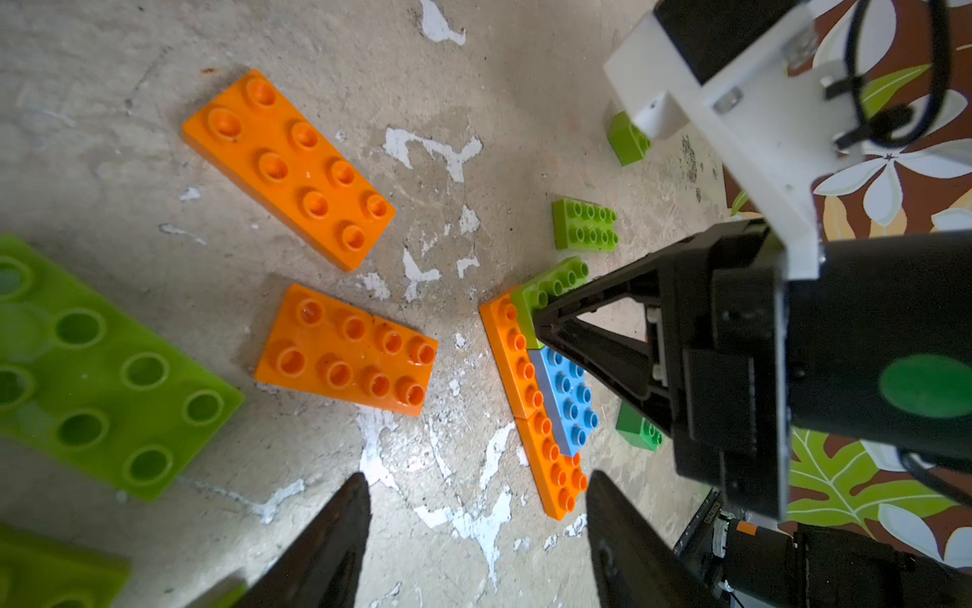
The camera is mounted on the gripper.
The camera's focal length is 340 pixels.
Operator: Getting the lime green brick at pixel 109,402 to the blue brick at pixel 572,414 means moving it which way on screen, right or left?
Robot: right
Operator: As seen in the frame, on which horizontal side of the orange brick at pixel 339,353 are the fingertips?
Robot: right
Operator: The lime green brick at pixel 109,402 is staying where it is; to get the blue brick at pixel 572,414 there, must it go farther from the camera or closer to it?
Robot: closer
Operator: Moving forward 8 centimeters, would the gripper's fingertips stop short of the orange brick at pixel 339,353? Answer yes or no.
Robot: no
